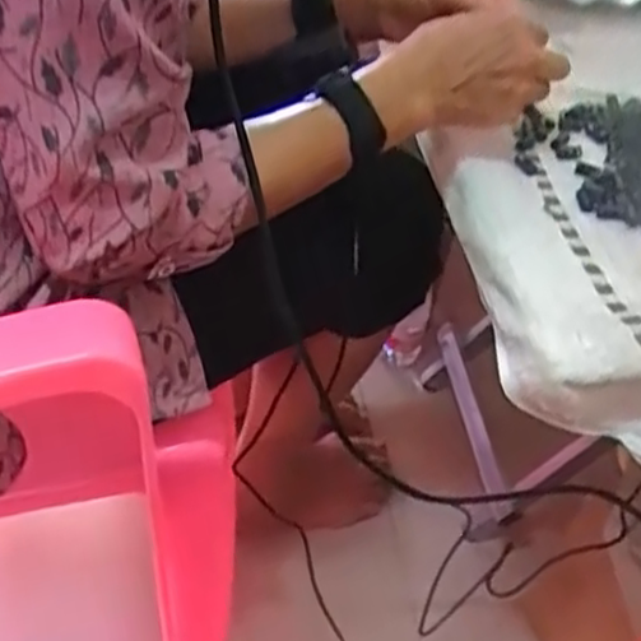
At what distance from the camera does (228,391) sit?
688 mm

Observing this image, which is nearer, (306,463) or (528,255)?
(528,255)

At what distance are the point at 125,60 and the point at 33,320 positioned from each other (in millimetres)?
148

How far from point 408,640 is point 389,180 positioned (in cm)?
50.3

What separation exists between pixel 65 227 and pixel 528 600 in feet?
2.152

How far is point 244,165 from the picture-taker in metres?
0.505

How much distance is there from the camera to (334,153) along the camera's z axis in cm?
56.0

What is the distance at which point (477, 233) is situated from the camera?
578 mm

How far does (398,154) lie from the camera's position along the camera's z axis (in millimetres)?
580

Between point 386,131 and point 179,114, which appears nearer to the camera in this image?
point 179,114

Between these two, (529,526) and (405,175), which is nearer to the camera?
(405,175)

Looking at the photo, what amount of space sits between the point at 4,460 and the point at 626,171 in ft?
1.543

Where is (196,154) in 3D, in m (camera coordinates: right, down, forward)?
(-0.073, -0.097, 0.509)

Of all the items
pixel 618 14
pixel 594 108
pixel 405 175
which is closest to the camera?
pixel 405 175

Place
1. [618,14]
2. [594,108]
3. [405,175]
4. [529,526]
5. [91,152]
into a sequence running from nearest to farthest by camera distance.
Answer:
1. [91,152]
2. [405,175]
3. [594,108]
4. [618,14]
5. [529,526]

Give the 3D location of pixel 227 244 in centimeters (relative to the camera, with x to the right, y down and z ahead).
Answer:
(-5.7, -4.7, 53.4)

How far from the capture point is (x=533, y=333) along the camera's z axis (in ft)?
1.669

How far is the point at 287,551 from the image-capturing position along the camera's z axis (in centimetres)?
93.3

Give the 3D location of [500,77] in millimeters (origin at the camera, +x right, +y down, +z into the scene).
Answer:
(119, -161, 572)

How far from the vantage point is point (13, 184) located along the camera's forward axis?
0.482m

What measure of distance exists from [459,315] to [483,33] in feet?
1.889

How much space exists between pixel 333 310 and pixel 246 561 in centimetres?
37.9

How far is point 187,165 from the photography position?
0.489m
